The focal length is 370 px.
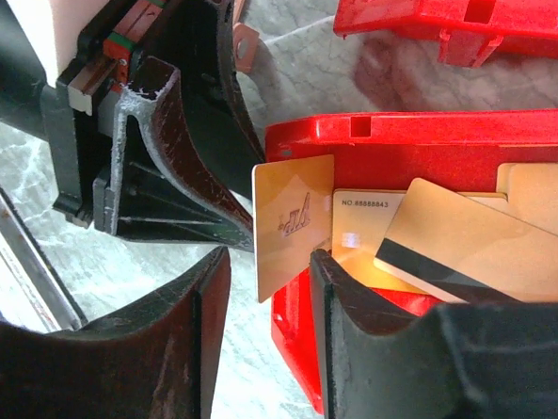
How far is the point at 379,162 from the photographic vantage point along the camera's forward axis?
0.194 meters

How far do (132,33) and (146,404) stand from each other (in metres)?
0.103

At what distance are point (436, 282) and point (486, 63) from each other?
11.1cm

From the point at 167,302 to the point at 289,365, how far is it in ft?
0.383

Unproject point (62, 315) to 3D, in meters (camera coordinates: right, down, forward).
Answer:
(-0.192, 0.094, 0.327)

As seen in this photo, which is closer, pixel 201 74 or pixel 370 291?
pixel 370 291

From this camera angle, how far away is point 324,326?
10.6cm

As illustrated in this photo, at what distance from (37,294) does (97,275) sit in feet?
0.273

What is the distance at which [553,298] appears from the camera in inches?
6.83

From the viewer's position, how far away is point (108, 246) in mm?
286

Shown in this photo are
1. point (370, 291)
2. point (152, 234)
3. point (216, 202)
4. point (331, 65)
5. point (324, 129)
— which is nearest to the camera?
point (370, 291)

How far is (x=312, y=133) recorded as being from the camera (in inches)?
5.23

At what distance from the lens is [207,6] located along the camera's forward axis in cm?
13.4

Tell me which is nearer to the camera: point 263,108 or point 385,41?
point 385,41

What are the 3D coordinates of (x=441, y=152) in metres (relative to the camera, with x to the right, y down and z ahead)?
(0.081, -0.029, 0.182)

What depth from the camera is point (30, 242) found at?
32.4 cm

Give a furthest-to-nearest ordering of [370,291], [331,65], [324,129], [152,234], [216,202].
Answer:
1. [331,65]
2. [152,234]
3. [216,202]
4. [324,129]
5. [370,291]

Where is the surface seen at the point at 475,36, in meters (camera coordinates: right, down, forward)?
(0.062, -0.054, 0.114)

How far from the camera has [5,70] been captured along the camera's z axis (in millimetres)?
123

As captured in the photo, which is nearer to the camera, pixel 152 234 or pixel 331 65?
pixel 152 234

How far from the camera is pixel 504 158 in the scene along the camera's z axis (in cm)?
17.3

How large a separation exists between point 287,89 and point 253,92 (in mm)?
21
